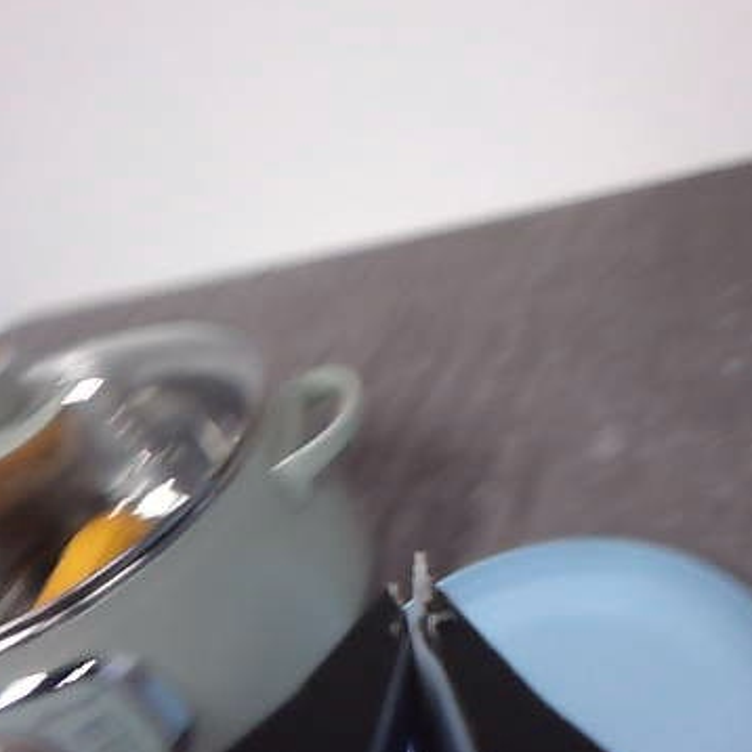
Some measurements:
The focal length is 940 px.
<question>so is the lid near (49, 471) left of the tool tip or what</question>
<answer>yes</answer>
<question>so is the plate near (652, 650) left of the tool tip or what</question>
<answer>no</answer>
<question>How far ahead of the fingertips is the lid near (49, 471), measured along the gripper's pointing direction? Report lengths in inches. Reply in plain English.</question>
<answer>For the fingertips to be even with the lid near (49, 471), the arm must advance 13.7 inches.</answer>
